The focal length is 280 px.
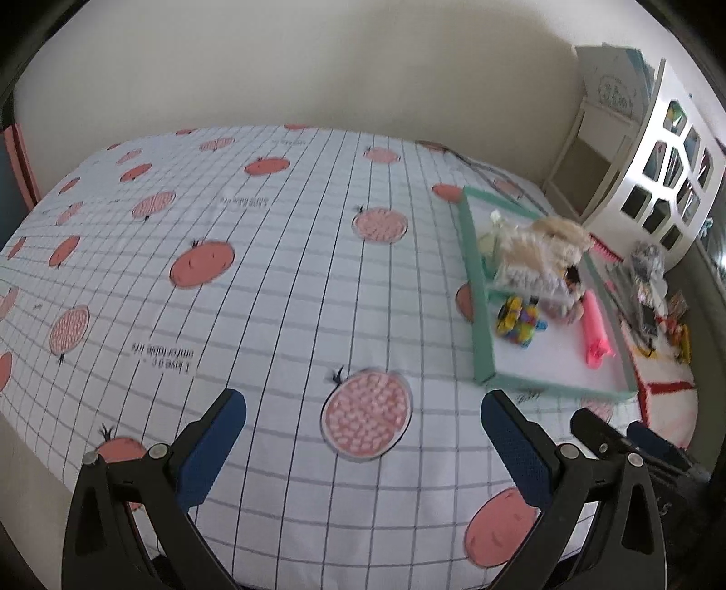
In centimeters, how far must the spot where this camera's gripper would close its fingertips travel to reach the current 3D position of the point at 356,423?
6.6

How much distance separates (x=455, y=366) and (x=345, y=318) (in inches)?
3.94

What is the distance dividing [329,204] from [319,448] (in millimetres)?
269

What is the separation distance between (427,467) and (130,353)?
0.833 ft

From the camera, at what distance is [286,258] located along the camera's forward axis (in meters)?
0.26

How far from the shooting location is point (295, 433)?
0.561ft

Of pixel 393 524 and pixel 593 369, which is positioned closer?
pixel 393 524

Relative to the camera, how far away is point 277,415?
17.6 cm

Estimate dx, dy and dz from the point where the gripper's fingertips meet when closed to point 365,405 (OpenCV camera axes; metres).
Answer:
(0.003, 0.031, 0.060)

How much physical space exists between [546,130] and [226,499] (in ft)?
2.82

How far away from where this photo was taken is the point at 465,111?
487 mm

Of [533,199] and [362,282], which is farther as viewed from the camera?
[533,199]

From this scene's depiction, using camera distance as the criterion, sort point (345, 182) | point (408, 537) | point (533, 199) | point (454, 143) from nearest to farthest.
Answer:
1. point (408, 537)
2. point (345, 182)
3. point (533, 199)
4. point (454, 143)

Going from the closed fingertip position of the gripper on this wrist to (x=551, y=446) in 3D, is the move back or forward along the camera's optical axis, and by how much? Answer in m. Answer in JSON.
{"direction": "back", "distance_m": 0.068}

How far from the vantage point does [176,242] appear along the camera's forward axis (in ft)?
0.83

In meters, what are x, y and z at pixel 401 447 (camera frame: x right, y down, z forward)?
(0.027, 0.093, 0.176)

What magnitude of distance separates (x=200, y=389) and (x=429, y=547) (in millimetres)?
197

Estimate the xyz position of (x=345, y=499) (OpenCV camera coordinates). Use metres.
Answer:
(-0.010, 0.119, 0.150)

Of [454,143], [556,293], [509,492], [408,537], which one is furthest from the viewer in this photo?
[454,143]

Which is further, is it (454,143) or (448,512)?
(454,143)

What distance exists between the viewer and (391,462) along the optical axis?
16.8 cm

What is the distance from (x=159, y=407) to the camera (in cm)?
15.9

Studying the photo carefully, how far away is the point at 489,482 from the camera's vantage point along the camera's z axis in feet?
0.54

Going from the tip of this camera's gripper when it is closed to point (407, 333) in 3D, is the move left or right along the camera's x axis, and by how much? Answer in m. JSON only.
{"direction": "right", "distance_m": 0.038}

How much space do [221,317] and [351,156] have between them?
1.148ft

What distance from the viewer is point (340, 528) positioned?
0.452 feet

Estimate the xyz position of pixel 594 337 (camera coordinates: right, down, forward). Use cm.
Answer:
(27.3, 2.9, 24.2)
